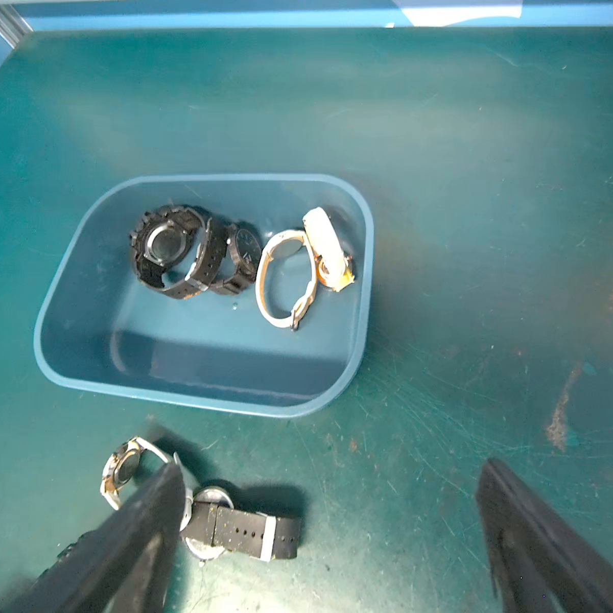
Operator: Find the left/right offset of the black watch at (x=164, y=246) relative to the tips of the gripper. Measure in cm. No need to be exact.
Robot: left: 14 centimetres
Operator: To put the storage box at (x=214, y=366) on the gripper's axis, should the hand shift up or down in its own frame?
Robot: down
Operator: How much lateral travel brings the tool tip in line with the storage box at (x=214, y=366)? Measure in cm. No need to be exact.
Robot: left: 9 centimetres
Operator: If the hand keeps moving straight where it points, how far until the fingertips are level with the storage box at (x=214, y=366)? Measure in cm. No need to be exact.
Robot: 17 centimetres
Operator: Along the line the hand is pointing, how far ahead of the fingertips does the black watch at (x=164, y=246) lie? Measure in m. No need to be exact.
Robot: 0.23 metres
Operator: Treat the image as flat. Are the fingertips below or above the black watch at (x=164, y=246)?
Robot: below
